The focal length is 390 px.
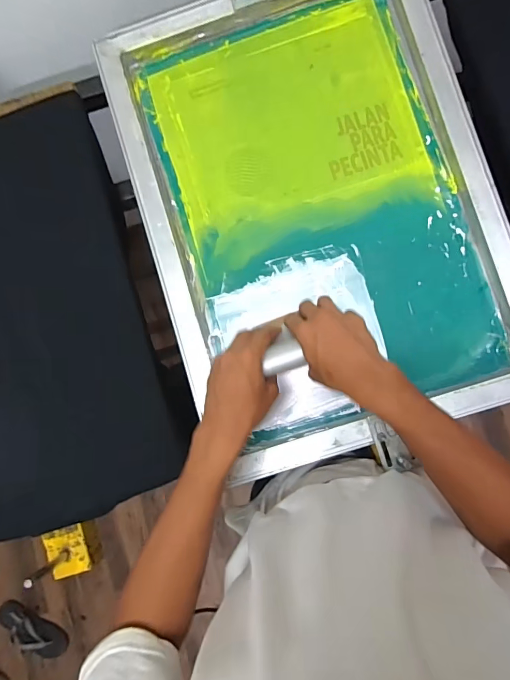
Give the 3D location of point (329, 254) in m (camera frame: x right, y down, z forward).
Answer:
(0.107, -0.120, 0.547)

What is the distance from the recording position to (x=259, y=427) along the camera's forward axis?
1.785 feet

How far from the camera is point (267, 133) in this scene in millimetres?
575

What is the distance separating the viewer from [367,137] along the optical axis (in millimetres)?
550

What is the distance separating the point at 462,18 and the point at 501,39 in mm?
83

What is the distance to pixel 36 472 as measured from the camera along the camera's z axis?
58.3 centimetres

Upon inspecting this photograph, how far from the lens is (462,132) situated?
50.0 centimetres

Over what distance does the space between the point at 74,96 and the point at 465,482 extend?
0.744 metres

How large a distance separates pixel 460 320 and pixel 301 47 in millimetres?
454

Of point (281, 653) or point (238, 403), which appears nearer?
point (281, 653)

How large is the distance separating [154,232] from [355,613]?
1.651 ft

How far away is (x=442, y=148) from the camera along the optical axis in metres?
0.531

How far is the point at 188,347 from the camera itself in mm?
547

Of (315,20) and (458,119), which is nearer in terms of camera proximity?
(458,119)

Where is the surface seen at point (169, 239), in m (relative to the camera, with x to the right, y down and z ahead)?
(-0.116, -0.140, 0.564)

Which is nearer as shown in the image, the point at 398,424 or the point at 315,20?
the point at 398,424

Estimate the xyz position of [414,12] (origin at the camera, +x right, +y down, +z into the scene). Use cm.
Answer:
(22.5, -45.8, 53.8)

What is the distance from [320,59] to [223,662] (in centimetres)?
69.8

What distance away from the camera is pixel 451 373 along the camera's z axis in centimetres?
50.5

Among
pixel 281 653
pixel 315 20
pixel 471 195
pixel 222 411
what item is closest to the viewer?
pixel 281 653

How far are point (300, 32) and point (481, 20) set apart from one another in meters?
0.266

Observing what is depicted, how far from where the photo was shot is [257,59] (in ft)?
1.919

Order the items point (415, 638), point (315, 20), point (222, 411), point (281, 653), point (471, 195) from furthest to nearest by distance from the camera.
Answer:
point (315, 20), point (471, 195), point (222, 411), point (281, 653), point (415, 638)
